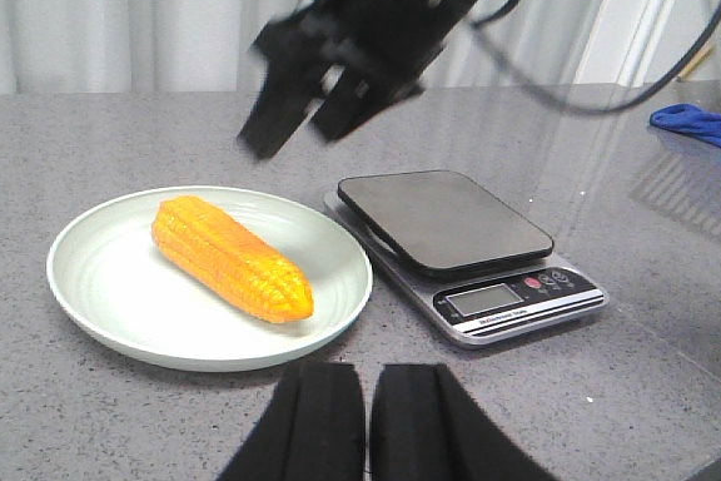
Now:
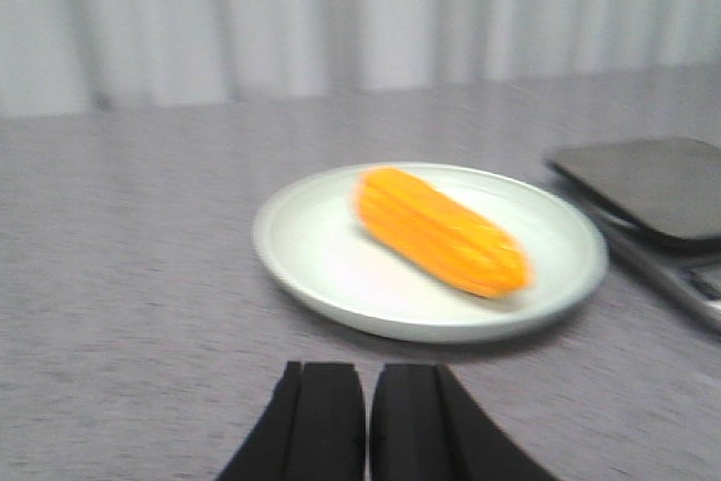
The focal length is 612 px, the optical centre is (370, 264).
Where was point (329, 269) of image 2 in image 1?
[123, 298]
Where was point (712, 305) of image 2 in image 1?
[452, 326]
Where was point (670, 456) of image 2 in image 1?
hidden
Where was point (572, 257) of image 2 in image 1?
[350, 283]
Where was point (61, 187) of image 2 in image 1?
out of view
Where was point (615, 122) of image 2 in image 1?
[401, 142]
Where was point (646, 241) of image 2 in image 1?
[410, 269]
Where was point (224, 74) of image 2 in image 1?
[6, 64]
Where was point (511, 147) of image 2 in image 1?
[309, 164]
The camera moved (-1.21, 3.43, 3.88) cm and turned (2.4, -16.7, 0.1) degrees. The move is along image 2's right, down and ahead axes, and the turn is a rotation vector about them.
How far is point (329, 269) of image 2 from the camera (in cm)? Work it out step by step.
Match in image 1: (123, 298)
Lens distortion: small
With the camera's turn undone = (123, 298) rotated by (-2.4, 16.7, -0.1) degrees = (313, 321)
Parallax in y = 321 − 269 = 52 px
Pixels from centre = 321 − 264 = 57 px
Depth = (focal length × move down − pixels from centre × move ahead) ÷ parallax = (612 × 3.43 − 57 × 3.88) ÷ 52 = (2099.16 − 221.16) ÷ 52 = 1878 ÷ 52 = 36.1 cm
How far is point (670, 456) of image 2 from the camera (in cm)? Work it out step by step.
Match in image 1: hidden, so can't triangulate
Estimated depth ≈ 24.9 cm
